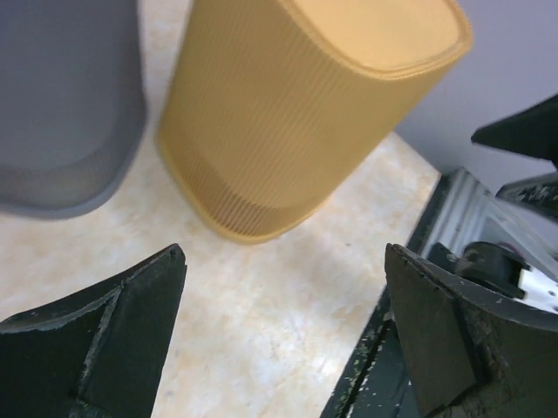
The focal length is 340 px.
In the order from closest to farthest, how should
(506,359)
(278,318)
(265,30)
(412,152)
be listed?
(506,359), (265,30), (278,318), (412,152)

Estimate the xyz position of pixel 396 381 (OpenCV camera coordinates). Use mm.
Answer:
(157, 240, 469)

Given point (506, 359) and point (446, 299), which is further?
point (446, 299)

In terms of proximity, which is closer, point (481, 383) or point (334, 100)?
point (481, 383)

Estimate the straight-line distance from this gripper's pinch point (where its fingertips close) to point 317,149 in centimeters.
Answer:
16.6

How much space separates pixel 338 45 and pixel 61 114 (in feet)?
0.760

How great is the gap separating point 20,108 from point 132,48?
12.4cm

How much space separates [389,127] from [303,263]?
248mm

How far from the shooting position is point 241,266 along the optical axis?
0.452 meters

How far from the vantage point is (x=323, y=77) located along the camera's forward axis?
0.759 ft

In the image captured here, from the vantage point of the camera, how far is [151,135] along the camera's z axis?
47.5 centimetres

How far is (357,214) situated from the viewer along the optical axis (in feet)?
1.847

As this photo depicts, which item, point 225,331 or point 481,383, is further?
point 225,331

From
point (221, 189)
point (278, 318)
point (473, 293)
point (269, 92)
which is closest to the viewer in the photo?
point (473, 293)

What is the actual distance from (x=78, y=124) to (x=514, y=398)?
0.349m

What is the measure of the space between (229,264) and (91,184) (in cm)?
18.9

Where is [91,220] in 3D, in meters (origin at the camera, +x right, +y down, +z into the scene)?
(-0.229, 0.013, 0.402)

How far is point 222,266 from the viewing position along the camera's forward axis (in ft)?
1.451

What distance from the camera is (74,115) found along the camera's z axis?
29.2 cm

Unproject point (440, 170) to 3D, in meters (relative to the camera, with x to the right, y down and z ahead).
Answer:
(0.337, -0.084, 0.726)

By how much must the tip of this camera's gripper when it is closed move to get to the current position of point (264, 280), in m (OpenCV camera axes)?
(-0.026, 0.077, 0.308)

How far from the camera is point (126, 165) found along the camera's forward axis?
1.434 ft

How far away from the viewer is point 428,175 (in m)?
0.671

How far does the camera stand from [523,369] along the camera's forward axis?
0.203 feet

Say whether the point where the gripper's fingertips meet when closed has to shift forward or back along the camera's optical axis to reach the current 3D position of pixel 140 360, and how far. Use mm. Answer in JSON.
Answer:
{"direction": "back", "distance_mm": 45}

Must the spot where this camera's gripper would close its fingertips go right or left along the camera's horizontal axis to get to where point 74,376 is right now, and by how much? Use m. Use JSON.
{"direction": "left", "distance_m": 0.045}

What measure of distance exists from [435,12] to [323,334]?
1.275ft
